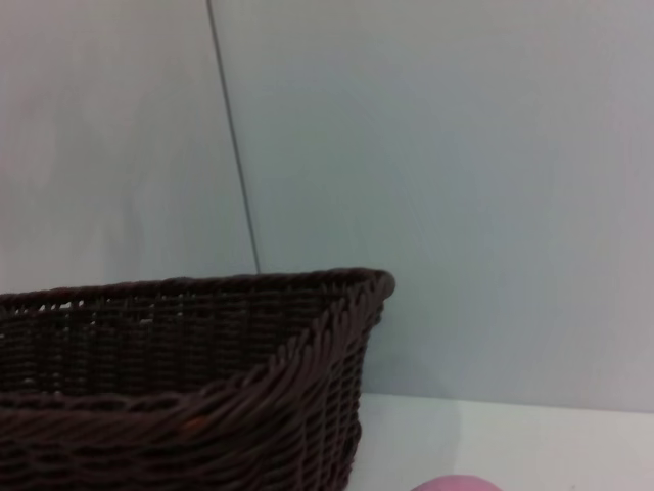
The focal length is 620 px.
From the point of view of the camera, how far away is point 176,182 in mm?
505

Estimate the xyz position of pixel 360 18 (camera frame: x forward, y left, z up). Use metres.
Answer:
(0.385, -0.016, 0.141)

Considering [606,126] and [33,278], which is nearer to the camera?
[606,126]

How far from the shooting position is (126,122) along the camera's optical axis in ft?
1.65

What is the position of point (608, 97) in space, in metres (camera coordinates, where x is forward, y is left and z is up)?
(0.347, -0.152, 0.083)

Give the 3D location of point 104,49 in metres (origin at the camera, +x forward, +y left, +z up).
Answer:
(0.483, 0.177, 0.153)

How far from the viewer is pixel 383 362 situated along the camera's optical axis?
1.616 ft

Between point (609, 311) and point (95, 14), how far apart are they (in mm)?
425

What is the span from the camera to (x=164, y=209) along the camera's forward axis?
1.707ft

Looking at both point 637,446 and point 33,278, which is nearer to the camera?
point 637,446

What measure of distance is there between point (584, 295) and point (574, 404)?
0.09 metres

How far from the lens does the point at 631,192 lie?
36.3 centimetres

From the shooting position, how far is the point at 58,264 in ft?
1.98

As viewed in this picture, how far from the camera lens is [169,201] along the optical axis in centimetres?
51.4

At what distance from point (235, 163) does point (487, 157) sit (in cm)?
19.0

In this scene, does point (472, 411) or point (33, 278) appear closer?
point (472, 411)

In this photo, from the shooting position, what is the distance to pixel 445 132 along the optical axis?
39.3cm

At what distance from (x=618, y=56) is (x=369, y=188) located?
172mm

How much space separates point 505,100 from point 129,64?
28.6 cm

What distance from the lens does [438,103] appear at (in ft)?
1.27

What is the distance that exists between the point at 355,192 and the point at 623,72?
183 millimetres
